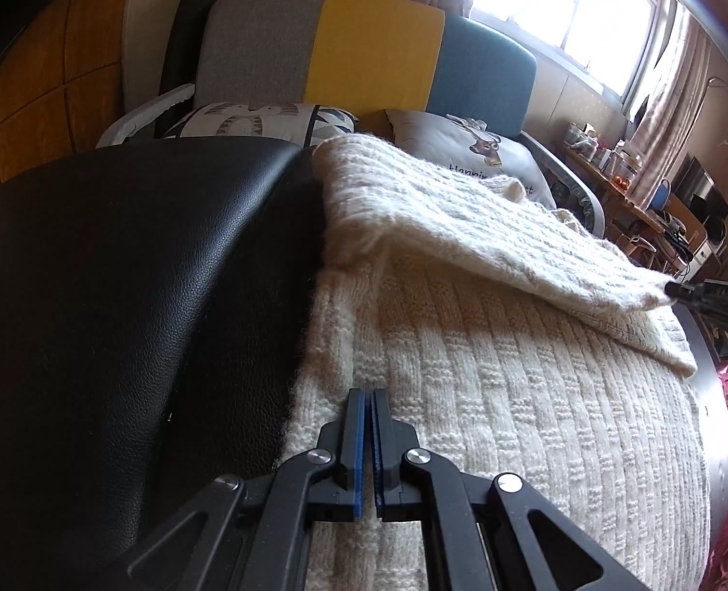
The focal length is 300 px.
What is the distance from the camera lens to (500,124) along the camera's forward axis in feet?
2.74

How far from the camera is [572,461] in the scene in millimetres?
109

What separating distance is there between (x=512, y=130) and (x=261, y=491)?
1.17 metres

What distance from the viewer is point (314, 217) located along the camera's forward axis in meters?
0.23

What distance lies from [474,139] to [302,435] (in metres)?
0.87

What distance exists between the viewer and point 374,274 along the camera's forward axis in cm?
16.0

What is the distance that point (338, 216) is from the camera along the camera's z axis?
15.3cm

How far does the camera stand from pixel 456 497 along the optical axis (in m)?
0.06

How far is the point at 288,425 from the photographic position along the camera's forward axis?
0.354ft

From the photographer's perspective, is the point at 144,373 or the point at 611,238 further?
the point at 611,238

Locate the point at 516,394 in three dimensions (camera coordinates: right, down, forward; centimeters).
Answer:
(8.0, 5.0, 13.3)

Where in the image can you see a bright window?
(563, 26)

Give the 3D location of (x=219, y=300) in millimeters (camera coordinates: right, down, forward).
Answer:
(-85, 2, 158)

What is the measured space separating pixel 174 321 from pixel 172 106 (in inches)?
35.60

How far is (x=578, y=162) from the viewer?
971 mm

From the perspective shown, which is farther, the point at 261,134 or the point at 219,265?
the point at 261,134

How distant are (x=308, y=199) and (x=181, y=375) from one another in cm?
17.6

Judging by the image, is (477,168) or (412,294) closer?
(412,294)
